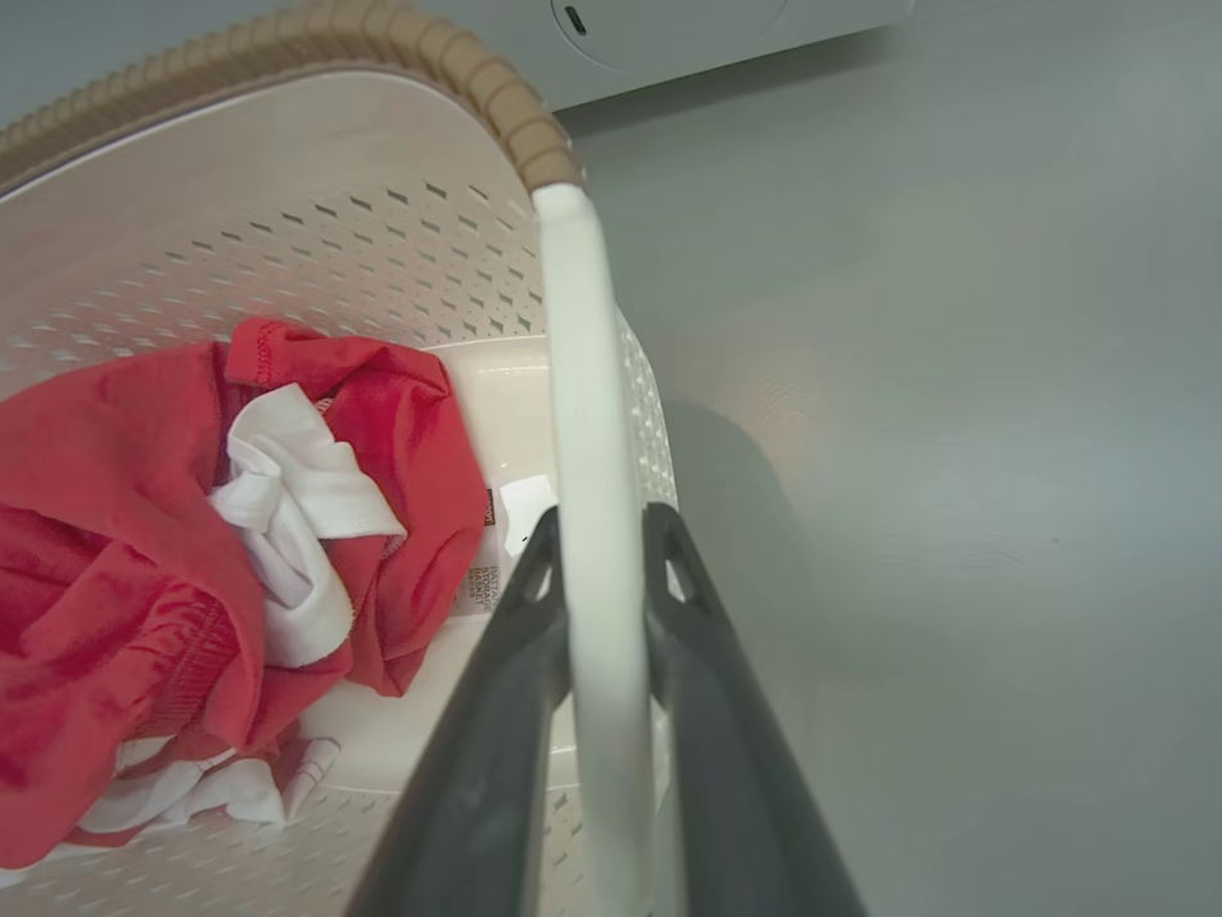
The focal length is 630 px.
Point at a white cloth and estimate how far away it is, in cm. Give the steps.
Pixel: (297, 498)
Edge pixels: (264, 395), (348, 633)
Size in the image = √((348 - 264)² + (633 - 395)²) = 252 px
True size ≈ 8.1 cm
Depth = focal length × true size / size in the image = 630 × 8.1 / 252 = 20.2 cm
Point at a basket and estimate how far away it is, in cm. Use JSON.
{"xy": [313, 173], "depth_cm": 16.2}
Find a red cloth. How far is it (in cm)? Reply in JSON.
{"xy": [88, 647], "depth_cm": 17.2}
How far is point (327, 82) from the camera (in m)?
0.132
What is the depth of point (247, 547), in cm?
18.9
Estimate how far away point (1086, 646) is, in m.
0.186
